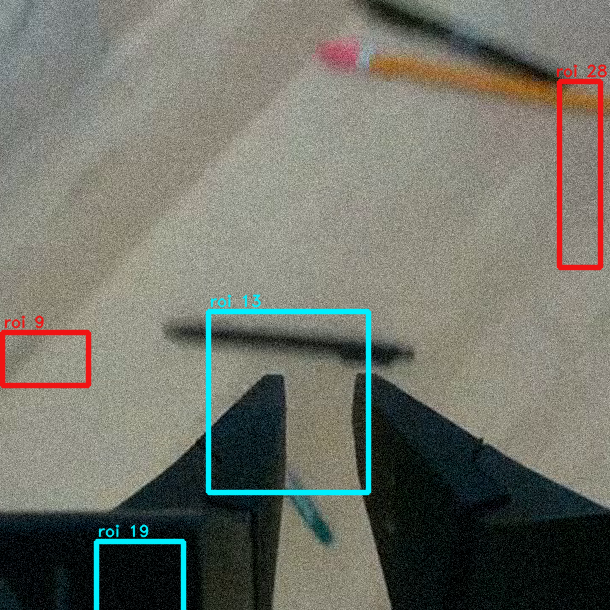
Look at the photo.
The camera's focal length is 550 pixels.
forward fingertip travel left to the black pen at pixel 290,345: 19.6 cm
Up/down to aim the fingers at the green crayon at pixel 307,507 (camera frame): down
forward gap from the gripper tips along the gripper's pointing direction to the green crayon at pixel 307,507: 15.9 cm
